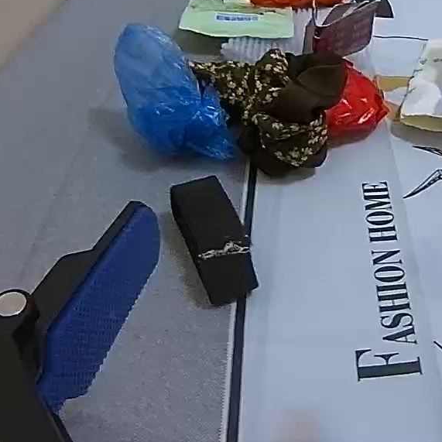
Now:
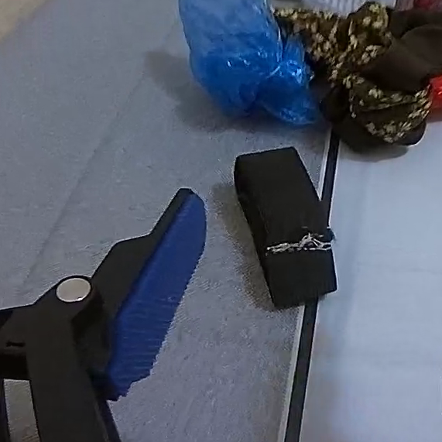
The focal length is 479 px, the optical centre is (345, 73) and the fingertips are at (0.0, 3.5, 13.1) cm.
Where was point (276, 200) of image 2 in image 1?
[203, 219]
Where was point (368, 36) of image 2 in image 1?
[271, 80]
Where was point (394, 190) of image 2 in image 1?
[304, 204]
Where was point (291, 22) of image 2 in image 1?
[209, 74]
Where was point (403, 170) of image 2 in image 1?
[312, 188]
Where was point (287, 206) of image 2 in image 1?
[212, 223]
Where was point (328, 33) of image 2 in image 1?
[241, 80]
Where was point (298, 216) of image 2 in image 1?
[222, 231]
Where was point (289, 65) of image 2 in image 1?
[207, 109]
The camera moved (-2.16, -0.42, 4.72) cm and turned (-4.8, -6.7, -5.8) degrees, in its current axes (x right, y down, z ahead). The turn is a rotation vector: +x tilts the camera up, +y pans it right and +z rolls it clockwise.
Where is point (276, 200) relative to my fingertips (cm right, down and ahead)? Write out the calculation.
Match in image 1: (203, 219)
Lens distortion: too large to triangulate
Depth ~ 18.4 cm
Right of the camera = (x - centre x) * depth / focal length = (276 - 345) * 18.4 / 479 = -2.7 cm
Down from the camera = (y - centre y) * depth / focal length = (200 - 73) * 18.4 / 479 = 4.9 cm
Offset = (right, down, depth) - fingertips = (-2.7, 4.9, 18.4) - (0.0, 3.5, 13.1) = (-2.7, 1.4, 5.3) cm
Between the fingers? no
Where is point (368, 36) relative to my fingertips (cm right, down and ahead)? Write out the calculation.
Match in image 1: (271, 80)
Lens distortion: small
Without the rotation = (271, 80) rotated by (4.8, 6.7, 5.8) degrees = (329, 35)
Disparity in x = 329 - 368 = -39 px
Pixels from centre = 329 - 345 = -16 px
Depth = (focal length * move right - pixels from centre * move ahead) / disparity = (479 * (-2.16) - (-16) * 4.72) / (-39) = (-1034.64 - (-75.52)) / (-39) = -959.12 / (-39) = 24.6 cm
Right of the camera = (x - centre x) * depth / focal length = (368 - 345) * 24.6 / 479 = 1.2 cm
Down from the camera = (y - centre y) * depth / focal length = (36 - 73) * 24.6 / 479 = -1.9 cm
Offset = (right, down, depth) - fingertips = (1.2, -1.9, 24.6) - (0.0, 3.5, 13.1) = (1.2, -5.4, 11.5) cm
Between the fingers? no
